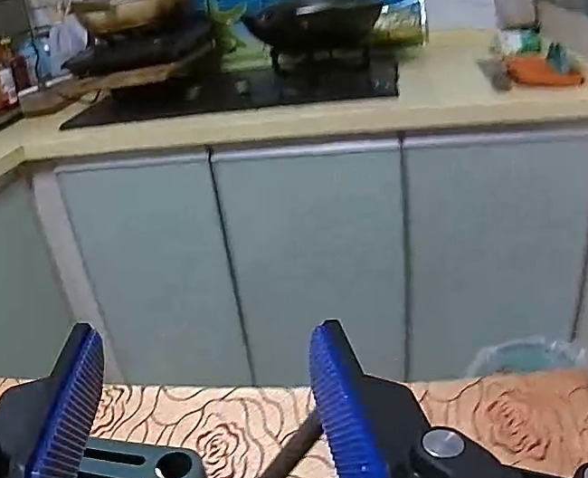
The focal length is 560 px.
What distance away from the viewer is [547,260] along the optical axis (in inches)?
40.98

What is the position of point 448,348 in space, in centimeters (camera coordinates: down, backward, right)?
(24.2, -118.5, 34.4)

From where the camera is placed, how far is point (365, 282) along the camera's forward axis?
3.716 ft

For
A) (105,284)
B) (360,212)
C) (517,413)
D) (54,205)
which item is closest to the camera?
(517,413)

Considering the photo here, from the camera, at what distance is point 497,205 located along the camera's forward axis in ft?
3.29

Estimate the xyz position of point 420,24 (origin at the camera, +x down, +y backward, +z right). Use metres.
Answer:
(-0.555, -1.376, 0.349)

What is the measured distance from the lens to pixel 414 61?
1.26m

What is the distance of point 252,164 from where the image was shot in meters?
1.04

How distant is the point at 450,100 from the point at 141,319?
851mm

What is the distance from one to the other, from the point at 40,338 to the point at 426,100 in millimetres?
978

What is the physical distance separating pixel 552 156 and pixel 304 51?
0.56 meters

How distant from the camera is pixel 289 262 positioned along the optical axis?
3.734 ft

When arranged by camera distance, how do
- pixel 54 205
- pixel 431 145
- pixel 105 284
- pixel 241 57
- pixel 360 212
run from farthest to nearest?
pixel 241 57, pixel 105 284, pixel 54 205, pixel 360 212, pixel 431 145

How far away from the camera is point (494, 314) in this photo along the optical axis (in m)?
1.12

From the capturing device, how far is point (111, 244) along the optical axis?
1196 millimetres

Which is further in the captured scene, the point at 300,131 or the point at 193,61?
the point at 193,61

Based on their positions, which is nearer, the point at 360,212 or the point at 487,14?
the point at 360,212

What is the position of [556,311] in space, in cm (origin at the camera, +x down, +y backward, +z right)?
(16.0, -109.4, 56.7)

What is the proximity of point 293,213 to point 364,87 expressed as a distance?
0.965 ft

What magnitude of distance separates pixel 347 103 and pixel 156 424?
27.70 inches

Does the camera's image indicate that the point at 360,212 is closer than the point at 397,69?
Yes

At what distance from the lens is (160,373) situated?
1378mm

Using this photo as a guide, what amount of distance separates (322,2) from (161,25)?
1.260 feet
